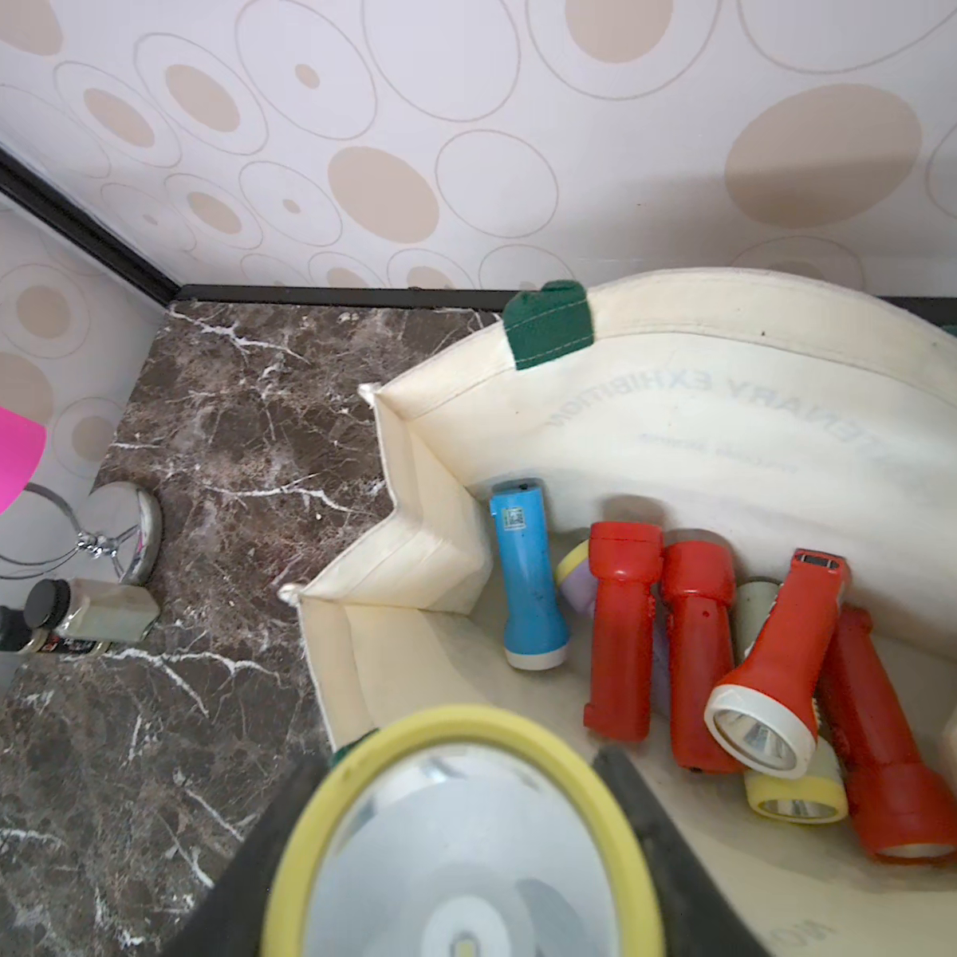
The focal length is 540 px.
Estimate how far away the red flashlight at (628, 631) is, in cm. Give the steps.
Physical size ~ 3.4 cm
Opposite edges: (593, 631), (651, 632)
Apparent size = sqrt((651 - 593)**2 + (632 - 631)**2) = 58 px
Depth = focal length * physical size / apparent size = 540 * 3.4 / 58 = 31.7 cm
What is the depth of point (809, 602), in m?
0.292
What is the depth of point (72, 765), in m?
0.549
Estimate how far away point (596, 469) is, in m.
0.343
